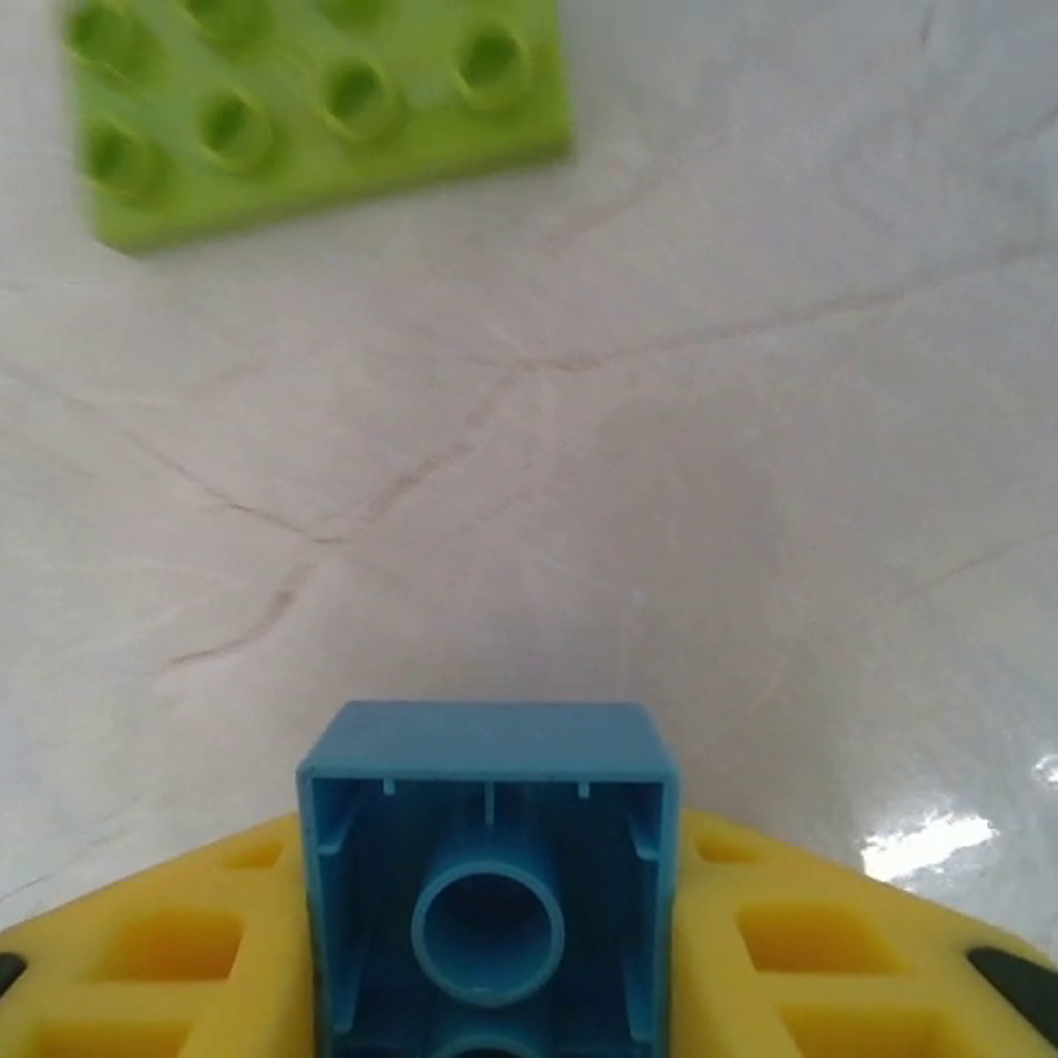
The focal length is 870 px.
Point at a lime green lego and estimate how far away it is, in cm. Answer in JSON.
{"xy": [228, 111], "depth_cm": 10.8}
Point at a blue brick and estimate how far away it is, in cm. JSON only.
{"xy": [492, 843], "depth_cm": 7.3}
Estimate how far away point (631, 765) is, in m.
0.071
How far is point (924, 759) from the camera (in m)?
0.105
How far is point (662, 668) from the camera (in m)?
0.110
